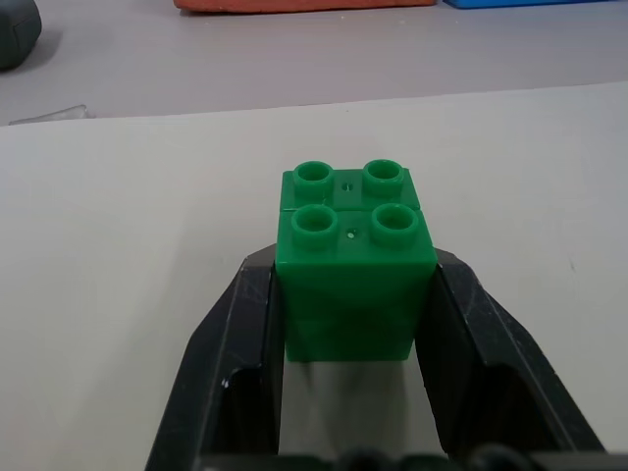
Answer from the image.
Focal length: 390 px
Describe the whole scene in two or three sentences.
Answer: A black two-fingered gripper is holding a green toy block with four round studs visible on top, above a white surface. Beyond the edge of that surface is a greyish area with parts of an orange-red object and a blue object at the top of the view. A dark rounded object is partly visible in the top left corner.
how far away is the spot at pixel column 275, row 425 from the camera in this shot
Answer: roughly 7.8 centimetres
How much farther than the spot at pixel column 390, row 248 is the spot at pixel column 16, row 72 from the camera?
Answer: roughly 17.8 centimetres
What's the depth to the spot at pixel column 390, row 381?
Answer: roughly 8.5 centimetres
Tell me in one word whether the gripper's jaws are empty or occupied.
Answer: Occupied
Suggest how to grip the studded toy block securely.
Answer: Hold it by its flat opposite sides with even pressure, keeping clear of the studs on top.
